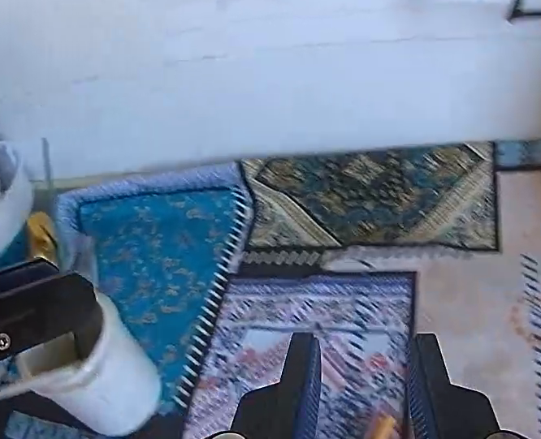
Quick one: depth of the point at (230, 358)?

around 41 cm

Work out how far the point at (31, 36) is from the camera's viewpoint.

around 46 cm

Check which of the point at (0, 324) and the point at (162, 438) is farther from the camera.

the point at (162, 438)

